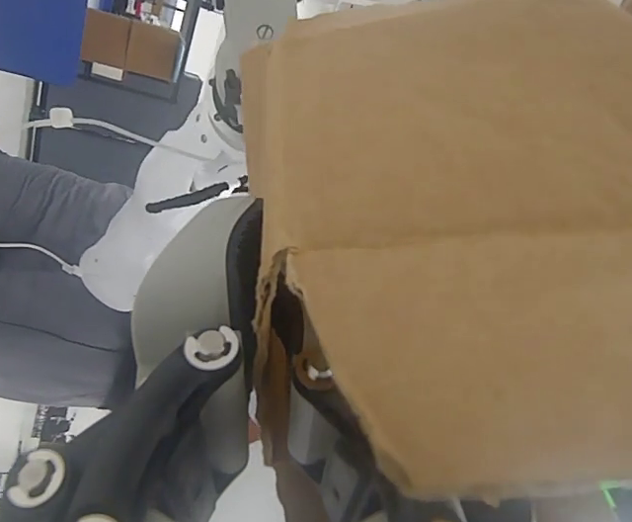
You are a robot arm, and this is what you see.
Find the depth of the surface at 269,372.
100 mm
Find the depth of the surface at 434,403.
78 mm
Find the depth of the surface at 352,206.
100 mm
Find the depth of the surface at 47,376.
778 mm
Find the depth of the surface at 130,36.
762 mm
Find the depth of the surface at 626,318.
85 mm
